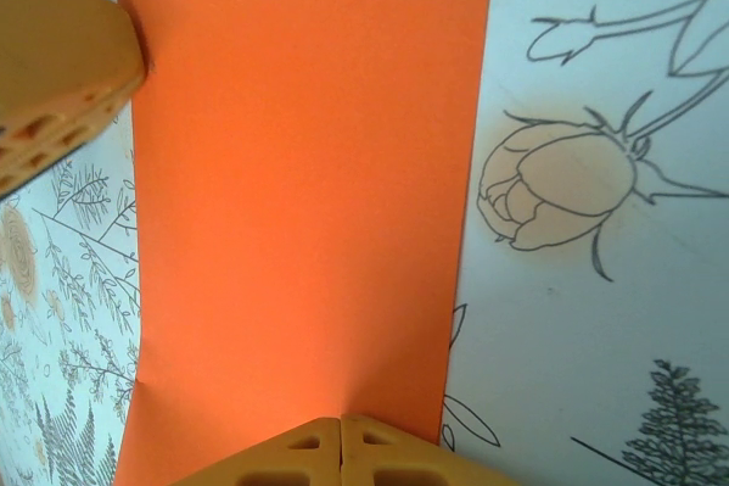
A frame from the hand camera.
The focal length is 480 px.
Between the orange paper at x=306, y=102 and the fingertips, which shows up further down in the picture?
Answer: the fingertips
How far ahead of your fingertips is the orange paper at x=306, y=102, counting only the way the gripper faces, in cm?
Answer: 2.0cm
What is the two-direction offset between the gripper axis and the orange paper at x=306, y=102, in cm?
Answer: 0.7cm left; 6.0cm up
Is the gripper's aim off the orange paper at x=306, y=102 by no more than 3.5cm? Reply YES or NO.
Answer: NO
